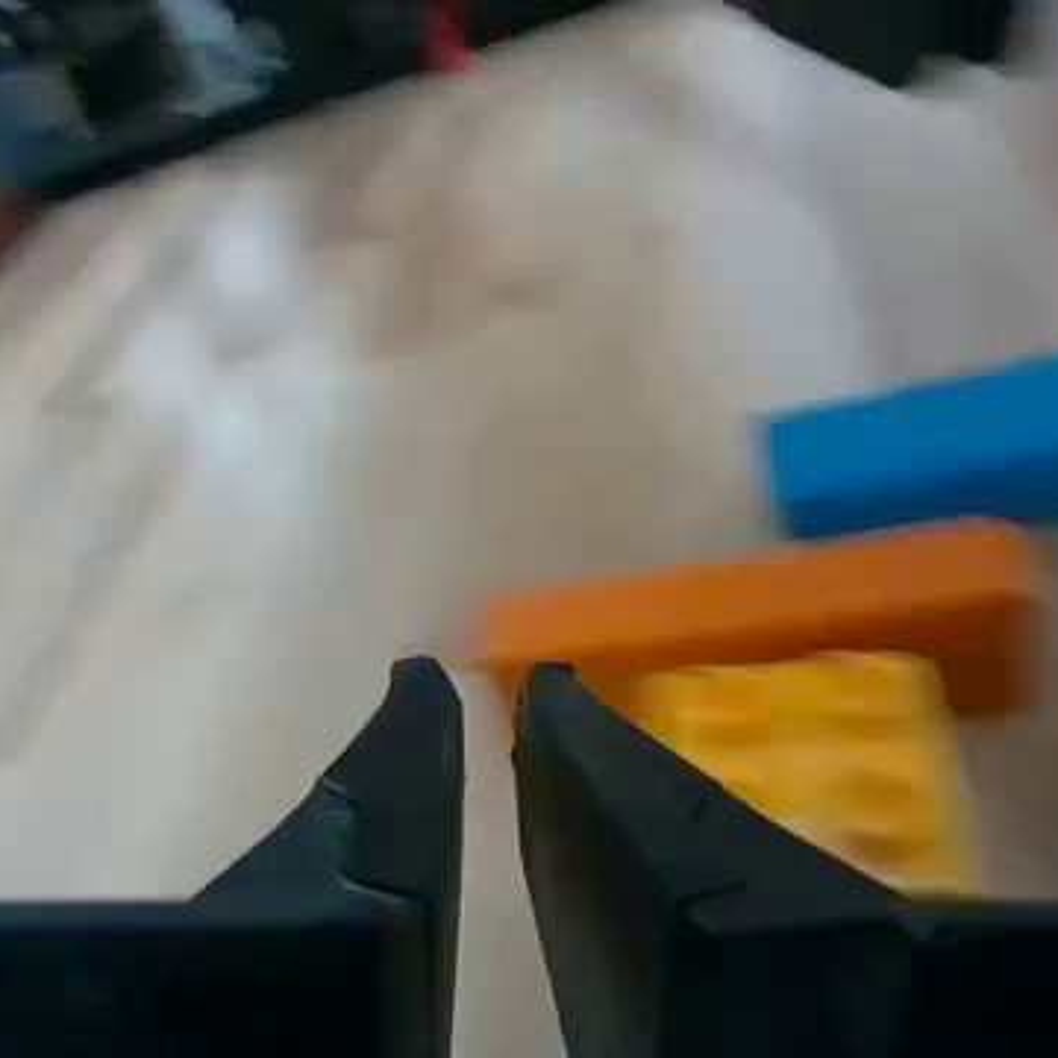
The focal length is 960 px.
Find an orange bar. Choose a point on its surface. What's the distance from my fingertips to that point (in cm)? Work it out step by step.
Where the fingertips would meet: at (490, 704), depth ≈ 11.0 cm
Orange bar: at (933, 589), depth ≈ 12.1 cm
Ahead = object depth − fingertip depth = 12.1 − 11.0 = 1.1 cm
Right of the fingertips ≈ 5.8 cm
Down from the fingertips ≈ -1.3 cm
Straight-line distance = √(ahead² + right² + down²) = √(1.1² + 5.8² + (-1.3)²) = 6.0 cm
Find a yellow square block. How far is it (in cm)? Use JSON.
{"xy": [821, 736], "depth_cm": 11.5}
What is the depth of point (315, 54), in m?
0.514
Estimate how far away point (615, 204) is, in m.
0.296
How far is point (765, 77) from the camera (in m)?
0.329
